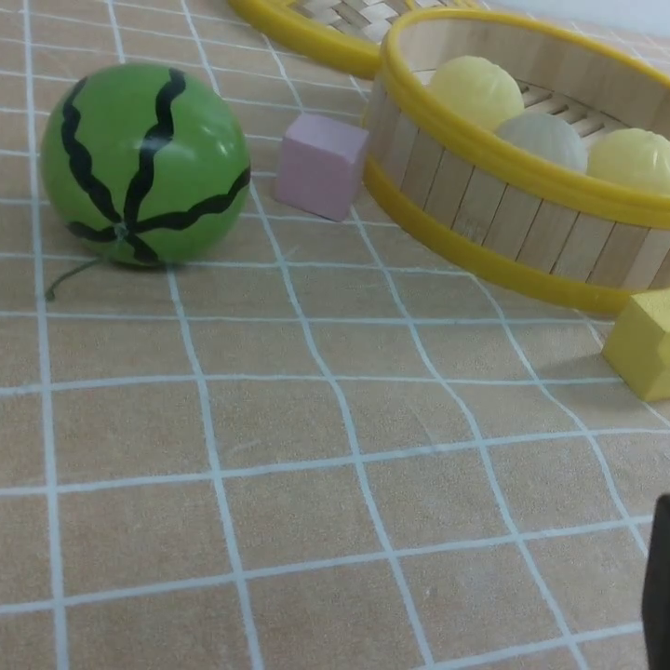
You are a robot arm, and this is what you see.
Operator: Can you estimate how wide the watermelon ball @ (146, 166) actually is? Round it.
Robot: about 7 cm
